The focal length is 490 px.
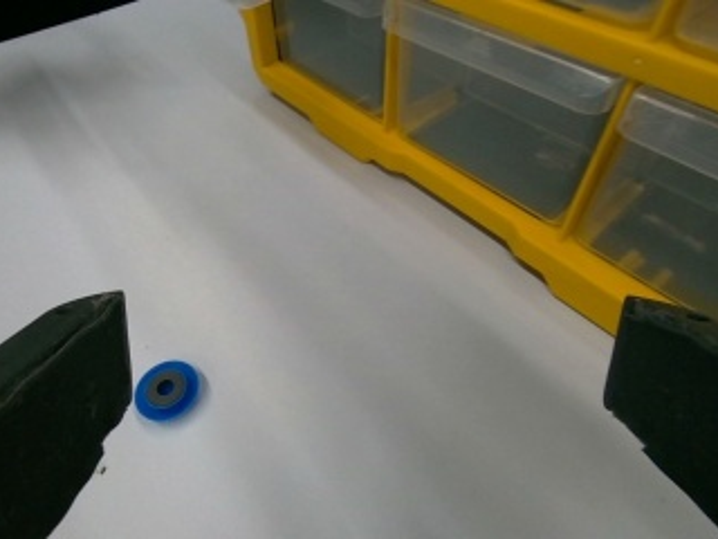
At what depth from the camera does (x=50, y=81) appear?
394 mm

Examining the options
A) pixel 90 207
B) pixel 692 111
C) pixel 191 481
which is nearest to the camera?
pixel 692 111

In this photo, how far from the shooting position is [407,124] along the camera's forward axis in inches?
11.36

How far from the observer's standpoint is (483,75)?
0.765ft

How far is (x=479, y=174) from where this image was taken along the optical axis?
0.267 metres

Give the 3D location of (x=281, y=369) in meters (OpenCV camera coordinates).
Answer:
(-0.036, 0.046, 0.225)

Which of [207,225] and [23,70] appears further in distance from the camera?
[23,70]

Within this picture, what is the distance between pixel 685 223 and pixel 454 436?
12.4cm

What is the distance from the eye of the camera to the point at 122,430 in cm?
20.5

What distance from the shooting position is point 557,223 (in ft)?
0.804

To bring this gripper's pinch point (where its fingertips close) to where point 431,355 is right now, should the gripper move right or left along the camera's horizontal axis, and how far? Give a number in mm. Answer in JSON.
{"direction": "right", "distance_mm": 34}

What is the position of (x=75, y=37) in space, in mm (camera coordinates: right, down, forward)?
(-274, -225, 447)

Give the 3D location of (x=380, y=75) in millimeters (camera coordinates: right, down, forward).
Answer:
(12, -112, 284)

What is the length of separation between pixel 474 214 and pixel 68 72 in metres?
0.370

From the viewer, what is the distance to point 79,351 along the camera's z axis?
7.0 cm

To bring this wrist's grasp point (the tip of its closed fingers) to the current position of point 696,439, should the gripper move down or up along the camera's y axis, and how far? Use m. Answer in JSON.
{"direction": "down", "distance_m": 0.018}

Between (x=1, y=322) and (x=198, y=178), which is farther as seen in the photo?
(x=198, y=178)

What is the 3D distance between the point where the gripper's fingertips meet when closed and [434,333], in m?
0.133

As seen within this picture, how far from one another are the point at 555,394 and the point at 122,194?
0.271m

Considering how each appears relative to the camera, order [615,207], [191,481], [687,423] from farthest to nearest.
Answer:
[615,207] → [191,481] → [687,423]

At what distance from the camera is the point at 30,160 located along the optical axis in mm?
324

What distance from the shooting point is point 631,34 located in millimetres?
176

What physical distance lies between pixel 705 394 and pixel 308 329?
181 mm

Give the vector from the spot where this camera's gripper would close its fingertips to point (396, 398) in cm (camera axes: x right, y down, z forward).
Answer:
(1.7, 5.0, 10.4)

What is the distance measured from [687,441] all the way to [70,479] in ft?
0.303

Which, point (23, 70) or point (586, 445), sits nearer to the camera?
point (586, 445)

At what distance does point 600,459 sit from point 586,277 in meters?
0.078
